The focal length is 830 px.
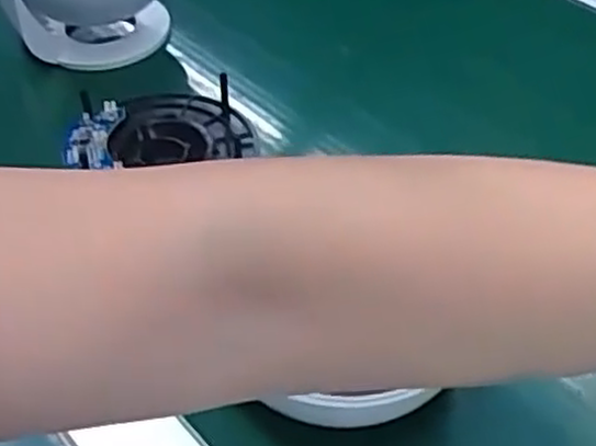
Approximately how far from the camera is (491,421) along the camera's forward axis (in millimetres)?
380

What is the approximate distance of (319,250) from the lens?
199mm

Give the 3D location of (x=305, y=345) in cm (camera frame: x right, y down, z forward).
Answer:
(0.2, 3.0, 20.8)

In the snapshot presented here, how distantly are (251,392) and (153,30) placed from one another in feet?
1.269

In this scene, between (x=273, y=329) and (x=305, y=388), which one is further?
(x=305, y=388)

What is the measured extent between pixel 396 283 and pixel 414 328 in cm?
1.2

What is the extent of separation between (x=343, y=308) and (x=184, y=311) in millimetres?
38

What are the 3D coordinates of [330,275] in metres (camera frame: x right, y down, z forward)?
(0.008, 0.013, 0.201)

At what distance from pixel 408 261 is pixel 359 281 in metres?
0.013

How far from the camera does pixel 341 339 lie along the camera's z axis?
20.7 centimetres

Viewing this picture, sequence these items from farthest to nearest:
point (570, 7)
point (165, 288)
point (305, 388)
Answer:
point (570, 7) > point (305, 388) > point (165, 288)

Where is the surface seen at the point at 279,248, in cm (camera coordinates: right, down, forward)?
(-0.4, 0.6, 19.8)

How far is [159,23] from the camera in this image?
561mm

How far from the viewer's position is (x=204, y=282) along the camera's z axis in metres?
0.196

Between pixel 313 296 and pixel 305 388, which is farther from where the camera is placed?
pixel 305 388

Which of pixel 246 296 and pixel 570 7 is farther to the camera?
pixel 570 7

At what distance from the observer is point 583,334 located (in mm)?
219

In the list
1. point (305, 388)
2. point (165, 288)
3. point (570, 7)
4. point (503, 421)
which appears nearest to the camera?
point (165, 288)

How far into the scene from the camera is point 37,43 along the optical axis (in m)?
0.516

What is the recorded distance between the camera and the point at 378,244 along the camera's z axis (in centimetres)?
20.1

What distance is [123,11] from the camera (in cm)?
51.3

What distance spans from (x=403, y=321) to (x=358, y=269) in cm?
1.7

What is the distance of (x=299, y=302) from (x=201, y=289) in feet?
0.079
